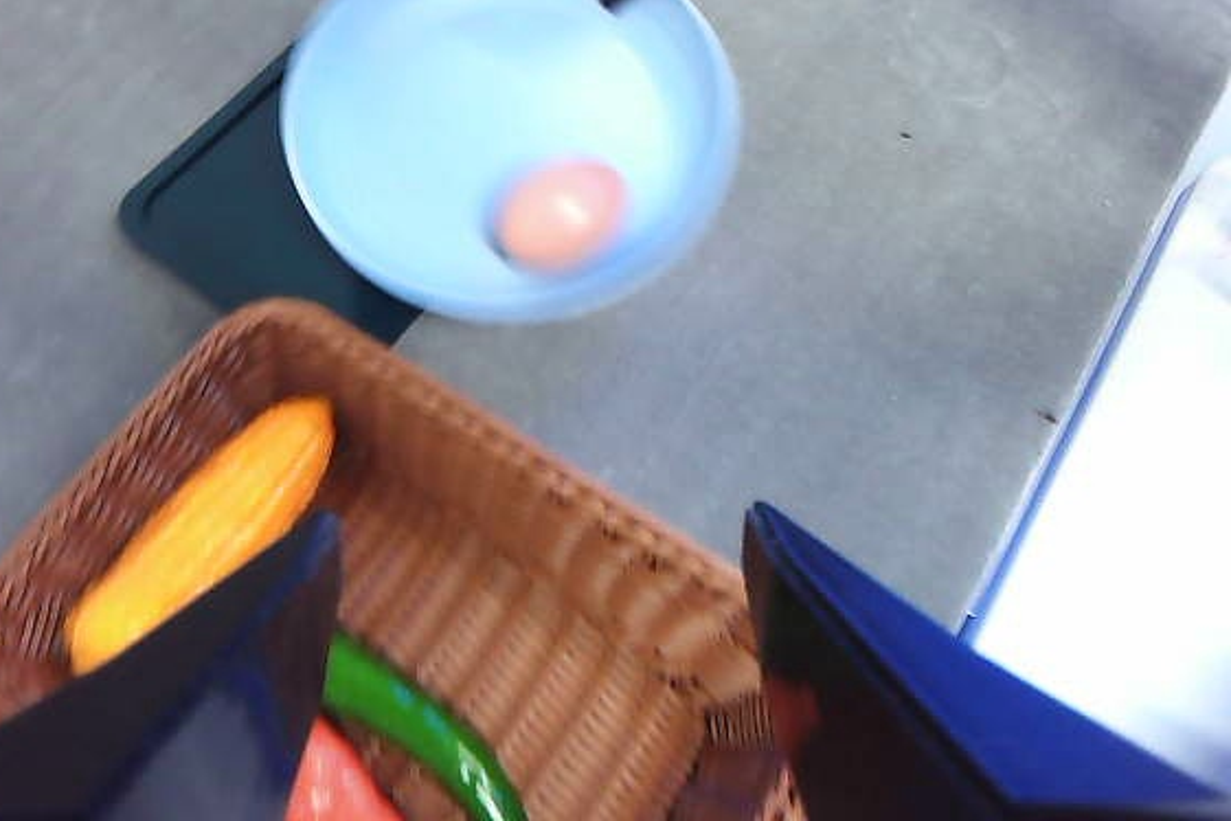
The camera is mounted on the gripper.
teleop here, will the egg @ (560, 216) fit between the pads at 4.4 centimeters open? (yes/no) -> no
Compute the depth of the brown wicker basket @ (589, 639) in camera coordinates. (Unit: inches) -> ~16.7 inches
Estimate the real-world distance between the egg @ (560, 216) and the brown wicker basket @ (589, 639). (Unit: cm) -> ~18.2 centimeters
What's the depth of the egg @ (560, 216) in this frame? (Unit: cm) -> ~44.0 centimeters
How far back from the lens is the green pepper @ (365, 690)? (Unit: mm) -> ~381 millimeters
